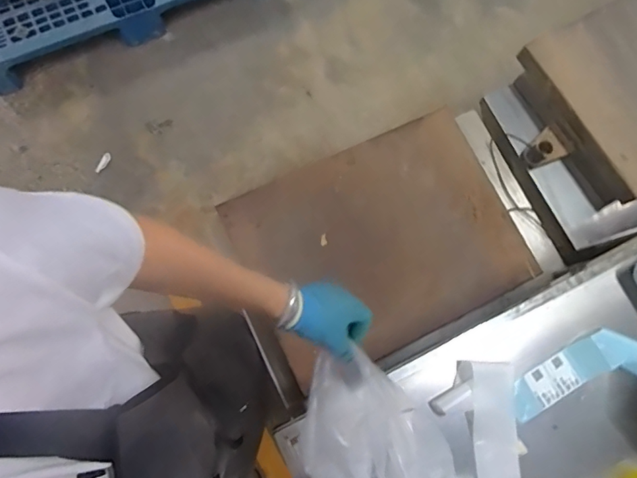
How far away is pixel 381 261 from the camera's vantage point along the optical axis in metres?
1.027

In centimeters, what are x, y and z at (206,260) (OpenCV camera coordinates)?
(-12.3, 2.3, 51.7)

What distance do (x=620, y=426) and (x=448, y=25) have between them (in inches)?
59.44

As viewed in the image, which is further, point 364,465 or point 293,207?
point 293,207

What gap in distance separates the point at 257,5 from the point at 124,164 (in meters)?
0.793

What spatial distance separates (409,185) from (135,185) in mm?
993

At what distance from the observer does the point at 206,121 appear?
1.672 meters

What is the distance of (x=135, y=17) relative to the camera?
1.594 metres

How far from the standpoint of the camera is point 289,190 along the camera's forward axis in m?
1.031

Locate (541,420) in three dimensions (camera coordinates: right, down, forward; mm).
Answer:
(364, 296, 765)

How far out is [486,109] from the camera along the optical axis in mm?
1226

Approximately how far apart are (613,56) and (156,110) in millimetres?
1385

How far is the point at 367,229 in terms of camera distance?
1.045m

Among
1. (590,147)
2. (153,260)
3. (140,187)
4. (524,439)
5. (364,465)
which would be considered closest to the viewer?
(153,260)

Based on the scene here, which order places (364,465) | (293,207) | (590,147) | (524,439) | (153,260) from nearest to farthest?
(153,260) < (364,465) < (524,439) < (293,207) < (590,147)

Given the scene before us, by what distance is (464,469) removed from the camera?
0.732m

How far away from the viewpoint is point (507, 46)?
1.746m

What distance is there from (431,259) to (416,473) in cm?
56.7

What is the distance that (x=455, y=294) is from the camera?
3.295 ft

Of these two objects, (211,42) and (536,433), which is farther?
(211,42)

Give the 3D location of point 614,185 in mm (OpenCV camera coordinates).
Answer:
(725, -131, 1148)

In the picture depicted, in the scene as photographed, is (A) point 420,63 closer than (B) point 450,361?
No

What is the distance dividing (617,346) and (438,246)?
384mm
